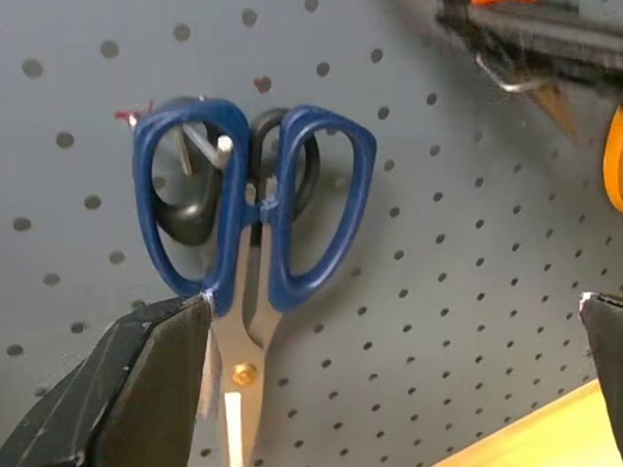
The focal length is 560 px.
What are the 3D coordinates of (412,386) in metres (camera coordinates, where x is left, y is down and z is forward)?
(-0.060, 0.090, 0.319)

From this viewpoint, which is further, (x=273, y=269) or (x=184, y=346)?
(x=273, y=269)

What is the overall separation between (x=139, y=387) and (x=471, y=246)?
0.791ft

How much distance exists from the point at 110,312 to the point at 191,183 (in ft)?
0.212

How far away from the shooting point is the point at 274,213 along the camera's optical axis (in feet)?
0.652

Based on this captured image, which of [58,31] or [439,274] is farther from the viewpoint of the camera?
[439,274]

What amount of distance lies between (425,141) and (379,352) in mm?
117

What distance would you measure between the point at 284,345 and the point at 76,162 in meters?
0.125

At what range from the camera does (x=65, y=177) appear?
0.203 metres

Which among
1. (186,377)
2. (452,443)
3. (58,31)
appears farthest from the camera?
(452,443)

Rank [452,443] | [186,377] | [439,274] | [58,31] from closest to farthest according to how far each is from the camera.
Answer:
1. [186,377]
2. [58,31]
3. [439,274]
4. [452,443]

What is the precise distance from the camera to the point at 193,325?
9.8cm

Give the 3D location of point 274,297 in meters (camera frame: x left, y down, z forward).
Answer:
(0.014, 0.025, 0.211)

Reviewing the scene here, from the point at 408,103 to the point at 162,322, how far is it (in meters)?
0.181

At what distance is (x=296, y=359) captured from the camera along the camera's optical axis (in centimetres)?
27.6

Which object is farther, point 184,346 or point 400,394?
point 400,394

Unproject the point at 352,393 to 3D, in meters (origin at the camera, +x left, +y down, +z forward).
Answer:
(-0.023, 0.089, 0.302)

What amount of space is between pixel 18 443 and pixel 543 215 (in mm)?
285

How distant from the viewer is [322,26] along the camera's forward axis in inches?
8.41

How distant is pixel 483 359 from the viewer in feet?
1.097

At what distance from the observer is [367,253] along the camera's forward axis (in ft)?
0.869

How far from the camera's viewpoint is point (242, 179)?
0.638ft

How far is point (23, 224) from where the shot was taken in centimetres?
20.5
